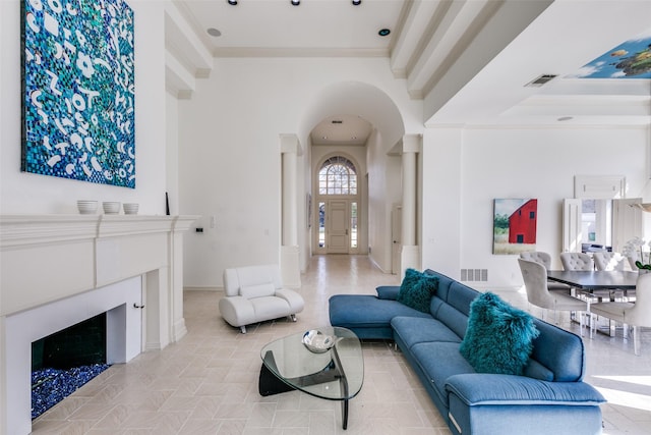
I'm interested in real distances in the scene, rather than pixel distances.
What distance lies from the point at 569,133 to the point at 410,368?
628 centimetres

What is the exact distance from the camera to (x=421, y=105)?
18.7 ft

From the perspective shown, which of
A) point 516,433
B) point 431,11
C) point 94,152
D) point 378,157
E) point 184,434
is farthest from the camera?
point 378,157

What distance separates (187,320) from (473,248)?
5542 mm

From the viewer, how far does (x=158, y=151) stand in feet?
11.4

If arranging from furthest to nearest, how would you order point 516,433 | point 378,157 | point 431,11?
1. point 378,157
2. point 431,11
3. point 516,433

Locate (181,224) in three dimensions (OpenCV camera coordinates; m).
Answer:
(-1.81, 0.09, 3.56)

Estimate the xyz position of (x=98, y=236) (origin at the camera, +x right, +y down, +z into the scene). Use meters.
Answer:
(-1.87, 0.16, 2.33)

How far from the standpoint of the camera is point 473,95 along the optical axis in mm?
4215

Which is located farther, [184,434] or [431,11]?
[431,11]

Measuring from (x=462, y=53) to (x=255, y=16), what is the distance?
3220mm

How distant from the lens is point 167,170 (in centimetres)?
556

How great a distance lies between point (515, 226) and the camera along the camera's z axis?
5.92 meters

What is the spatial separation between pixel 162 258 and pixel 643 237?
339 inches

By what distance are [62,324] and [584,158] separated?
871cm

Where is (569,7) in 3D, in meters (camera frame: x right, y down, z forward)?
(2.02, -1.74, 2.35)

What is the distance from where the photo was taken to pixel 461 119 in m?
5.34

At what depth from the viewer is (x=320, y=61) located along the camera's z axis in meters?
5.57

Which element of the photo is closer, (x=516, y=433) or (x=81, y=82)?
(x=516, y=433)

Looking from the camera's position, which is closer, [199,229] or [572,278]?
[572,278]

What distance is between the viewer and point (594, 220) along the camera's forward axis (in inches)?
239

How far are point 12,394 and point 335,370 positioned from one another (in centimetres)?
213

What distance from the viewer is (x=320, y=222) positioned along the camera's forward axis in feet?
38.2
